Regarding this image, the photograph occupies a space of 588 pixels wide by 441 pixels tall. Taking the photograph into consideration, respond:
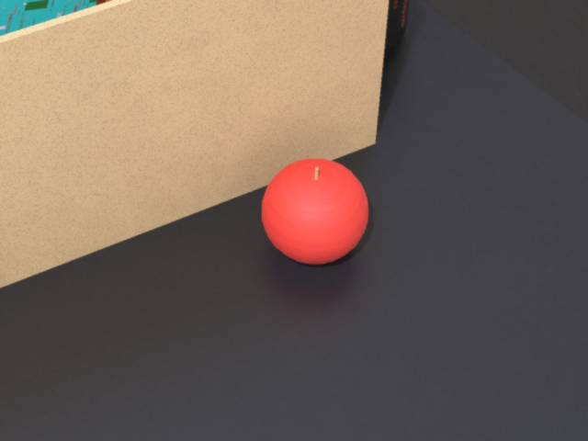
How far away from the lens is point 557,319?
2.911 feet

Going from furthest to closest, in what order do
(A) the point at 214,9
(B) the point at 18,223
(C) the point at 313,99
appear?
(C) the point at 313,99 → (B) the point at 18,223 → (A) the point at 214,9

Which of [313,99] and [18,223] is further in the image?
[313,99]

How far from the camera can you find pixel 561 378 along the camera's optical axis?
2.807 ft

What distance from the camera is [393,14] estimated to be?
103.2 cm

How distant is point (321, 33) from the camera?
2.862 ft

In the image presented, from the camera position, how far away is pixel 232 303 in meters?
0.892

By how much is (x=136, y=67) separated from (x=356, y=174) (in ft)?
0.762

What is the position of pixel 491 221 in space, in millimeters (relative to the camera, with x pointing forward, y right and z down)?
(945, 150, 1)

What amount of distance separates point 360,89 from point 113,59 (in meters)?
0.219

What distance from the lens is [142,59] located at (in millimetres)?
807

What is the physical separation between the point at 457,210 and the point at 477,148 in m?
0.069

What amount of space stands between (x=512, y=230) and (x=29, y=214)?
35.7 centimetres

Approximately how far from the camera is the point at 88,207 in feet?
2.895

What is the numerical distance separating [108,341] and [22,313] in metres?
0.067

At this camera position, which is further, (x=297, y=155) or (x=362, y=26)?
(x=297, y=155)

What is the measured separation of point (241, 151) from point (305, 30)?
0.110 meters

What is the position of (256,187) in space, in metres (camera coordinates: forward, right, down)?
(0.961, -0.029, -0.025)

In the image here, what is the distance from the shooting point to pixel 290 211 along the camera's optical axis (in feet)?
2.848

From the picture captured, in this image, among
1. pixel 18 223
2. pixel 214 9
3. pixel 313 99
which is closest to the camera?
pixel 214 9

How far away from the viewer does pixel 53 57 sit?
30.27 inches

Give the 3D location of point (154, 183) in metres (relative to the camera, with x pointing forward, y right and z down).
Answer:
(0.899, -0.101, -0.027)
